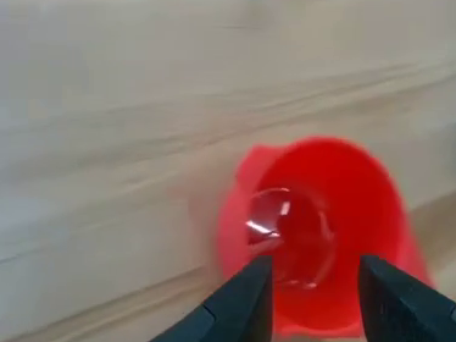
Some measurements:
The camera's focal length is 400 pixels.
The red cup has a depth from the camera of 19.1 centimeters.
